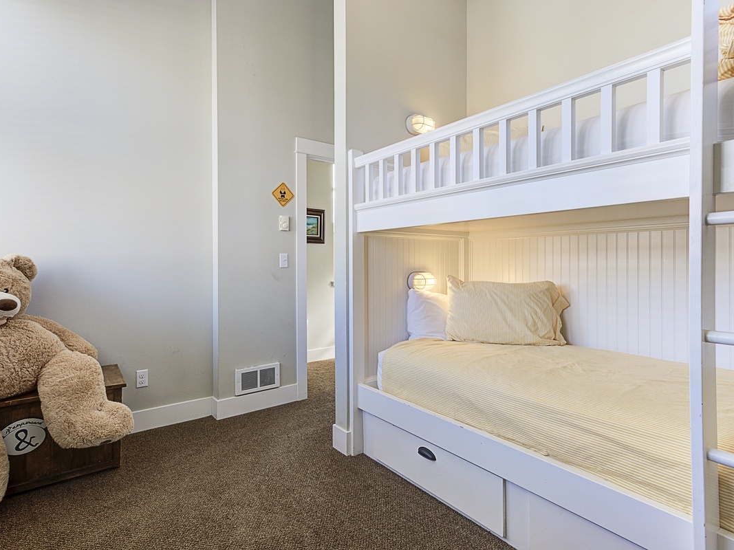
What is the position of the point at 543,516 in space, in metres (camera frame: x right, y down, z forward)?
(0.57, 0.78, 1.32)

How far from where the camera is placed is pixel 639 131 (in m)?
1.18

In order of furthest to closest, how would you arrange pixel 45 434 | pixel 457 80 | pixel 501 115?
pixel 457 80 > pixel 45 434 > pixel 501 115

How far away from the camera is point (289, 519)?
5.17 ft

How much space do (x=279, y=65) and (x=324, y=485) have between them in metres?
2.73

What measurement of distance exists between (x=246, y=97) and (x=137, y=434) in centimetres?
227

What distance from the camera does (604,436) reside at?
45.8 inches

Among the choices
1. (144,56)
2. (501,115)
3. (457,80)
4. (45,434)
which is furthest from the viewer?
(457,80)

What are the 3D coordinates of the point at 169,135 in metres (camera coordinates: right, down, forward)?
(-1.25, -0.89, 2.52)

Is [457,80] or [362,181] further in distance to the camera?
[457,80]

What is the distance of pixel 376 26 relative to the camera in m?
2.29

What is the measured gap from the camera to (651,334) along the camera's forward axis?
1951 mm

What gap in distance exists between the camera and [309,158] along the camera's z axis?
312 centimetres

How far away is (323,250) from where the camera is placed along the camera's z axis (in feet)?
15.3

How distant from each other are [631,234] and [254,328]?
7.55 ft

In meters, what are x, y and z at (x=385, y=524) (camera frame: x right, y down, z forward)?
(0.07, 0.95, 1.54)

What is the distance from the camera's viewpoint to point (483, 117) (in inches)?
60.5

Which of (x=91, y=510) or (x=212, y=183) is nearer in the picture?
(x=91, y=510)

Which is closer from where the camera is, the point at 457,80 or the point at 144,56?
the point at 144,56

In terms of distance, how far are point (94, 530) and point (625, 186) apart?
2.16 metres

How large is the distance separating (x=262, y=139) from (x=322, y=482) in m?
2.21

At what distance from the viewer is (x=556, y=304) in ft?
7.31

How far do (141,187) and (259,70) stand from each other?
1.16m
